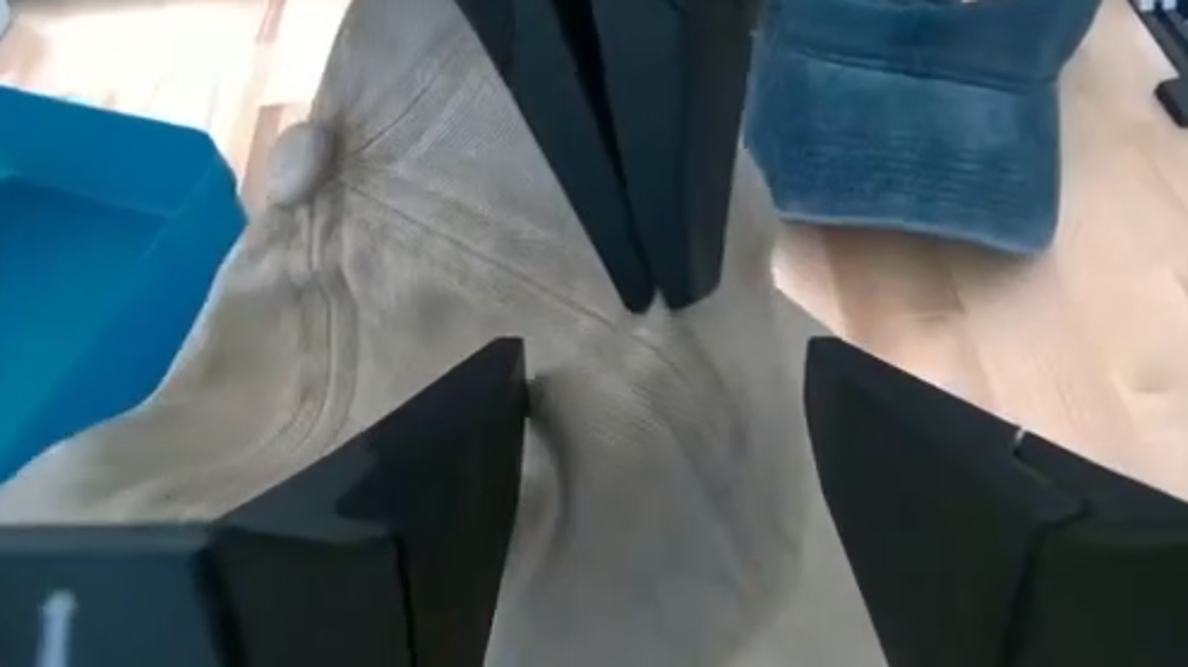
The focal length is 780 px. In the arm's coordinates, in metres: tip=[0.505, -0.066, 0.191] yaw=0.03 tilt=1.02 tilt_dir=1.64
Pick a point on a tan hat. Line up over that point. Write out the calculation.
Tan hat: pixel (414, 250)
Spot straight below the gripper: (671, 391)
Error right in the image ≈ -0.042 m
Error up in the image ≈ 0.028 m
Image right, in the arm's axes = (cos(yaw), sin(yaw)) = (cos(0.03), sin(0.03)) = (1.000, 0.030)
Image up, in the arm's axes = (-sin(yaw), cos(yaw)) = (-0.030, 1.000)
Move = error right × image right + error up × image up = -0.042 × (1.000, 0.030) + 0.028 × (-0.030, 1.000) = (-0.043, 0.027) m
Goal = tip + move = (0.505, -0.066) + (-0.043, 0.027) = (0.462, -0.039) m
Length of the move = √((-0.043)² + 0.027²) = 0.051 m
Lined up already (within 0.02 m)? 0.051 ≥ 0.02, so no
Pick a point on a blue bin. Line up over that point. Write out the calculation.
Blue bin: pixel (34, 219)
Spot straight below the gripper: (671, 391)
Error right in the image ≈ -0.300 m
Error up in the image ≈ 0.189 m
Image right, in the arm's axes = (cos(yaw), sin(yaw)) = (cos(0.03), sin(0.03)) = (1.000, 0.030)
Image up, in the arm's axes = (-sin(yaw), cos(yaw)) = (-0.030, 1.000)
Move = error right × image right + error up × image up = -0.300 × (1.000, 0.030) + 0.189 × (-0.030, 1.000) = (-0.306, 0.180) m
Goal = tip + move = (0.505, -0.066) + (-0.306, 0.180) = (0.199, 0.114) m
Length of the move = √((-0.306)² + 0.180²) = 0.355 m
Lined up already (within 0.02 m)? 0.355 ≥ 0.02, so no
